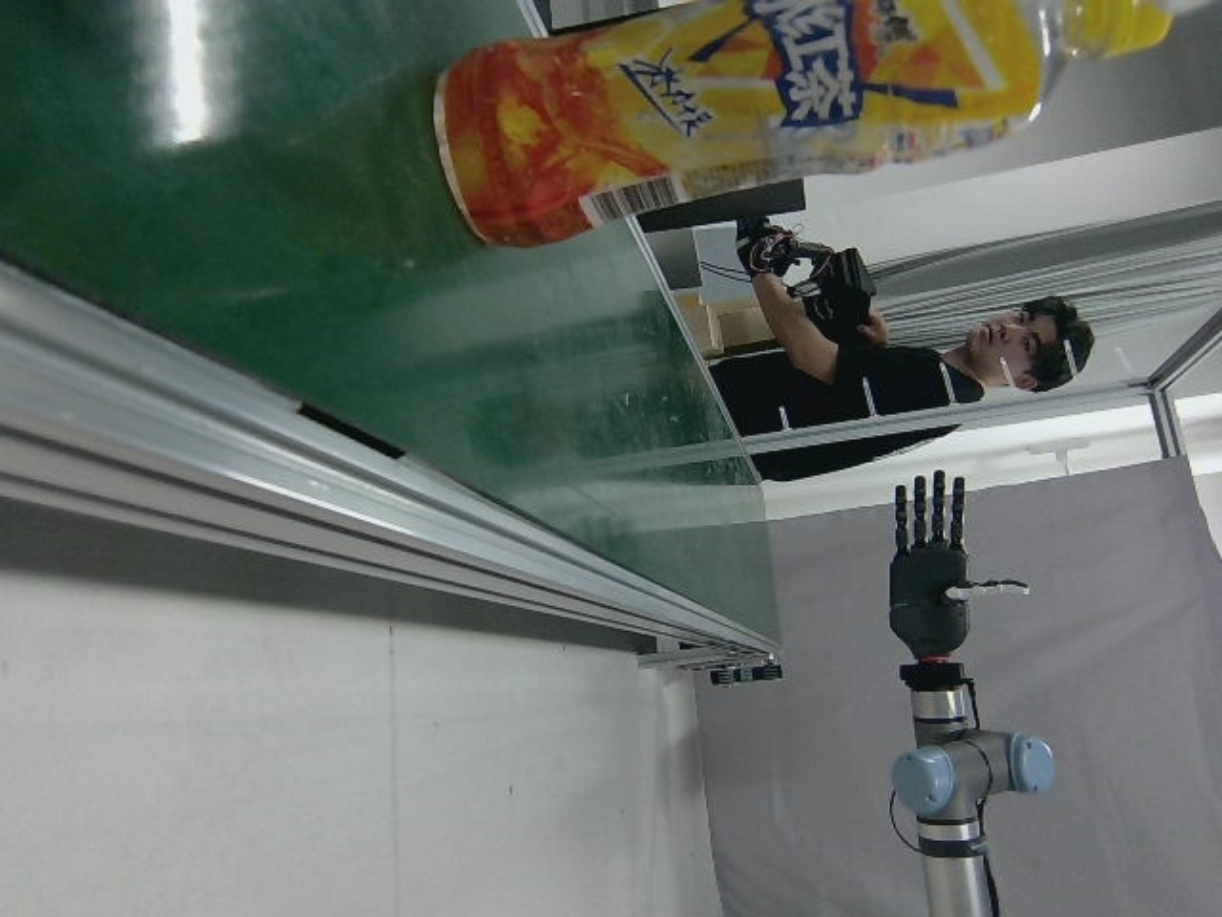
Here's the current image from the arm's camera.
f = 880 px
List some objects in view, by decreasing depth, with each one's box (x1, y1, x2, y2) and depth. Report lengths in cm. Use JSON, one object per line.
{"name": "grey curtain", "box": [697, 460, 1222, 917], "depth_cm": 152.9}
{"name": "orange iced tea bottle", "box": [435, 0, 1170, 246], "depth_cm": 27.5}

